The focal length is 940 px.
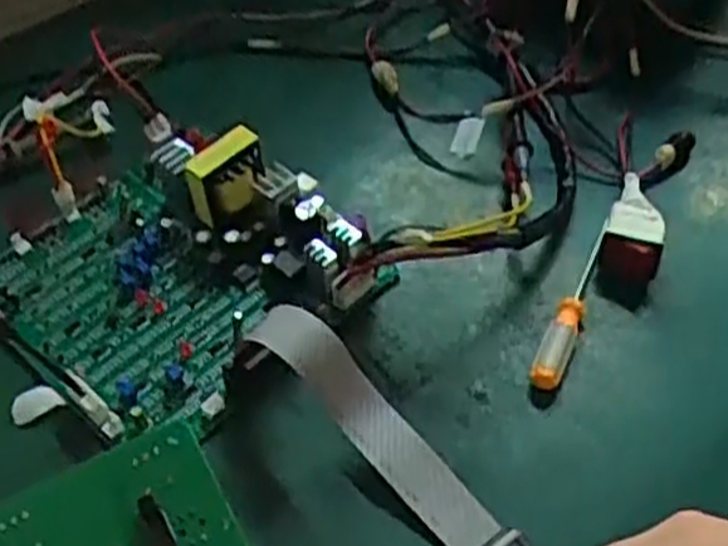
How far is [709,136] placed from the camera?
22.71 inches

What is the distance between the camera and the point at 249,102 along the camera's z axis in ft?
1.997

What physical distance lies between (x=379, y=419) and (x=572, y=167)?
7.89 inches

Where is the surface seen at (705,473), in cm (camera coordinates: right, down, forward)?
(16.1, 9.4, 43.9)

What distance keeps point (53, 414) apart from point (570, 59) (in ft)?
1.307

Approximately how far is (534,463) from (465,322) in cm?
8.6

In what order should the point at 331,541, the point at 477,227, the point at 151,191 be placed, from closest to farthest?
the point at 331,541 < the point at 477,227 < the point at 151,191

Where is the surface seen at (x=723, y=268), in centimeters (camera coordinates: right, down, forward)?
(19.5, -0.2, 50.6)

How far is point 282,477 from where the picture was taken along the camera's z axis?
44.2 centimetres

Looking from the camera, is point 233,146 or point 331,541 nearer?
point 331,541

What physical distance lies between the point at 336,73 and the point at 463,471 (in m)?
0.272

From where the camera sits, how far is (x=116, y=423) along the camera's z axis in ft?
1.493

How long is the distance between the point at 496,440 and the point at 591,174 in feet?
0.596

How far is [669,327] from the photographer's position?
19.18 inches

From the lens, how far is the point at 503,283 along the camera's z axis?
1.658ft

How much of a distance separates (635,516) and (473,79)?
290mm

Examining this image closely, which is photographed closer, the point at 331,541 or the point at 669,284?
the point at 331,541

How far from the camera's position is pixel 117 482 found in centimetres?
41.5

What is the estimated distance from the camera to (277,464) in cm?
44.5

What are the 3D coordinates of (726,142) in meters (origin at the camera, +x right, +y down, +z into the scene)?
(0.224, -0.081, 0.578)

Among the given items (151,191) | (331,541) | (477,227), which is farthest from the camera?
(151,191)

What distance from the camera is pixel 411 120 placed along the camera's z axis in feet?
1.810

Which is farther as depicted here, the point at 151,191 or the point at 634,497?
the point at 151,191
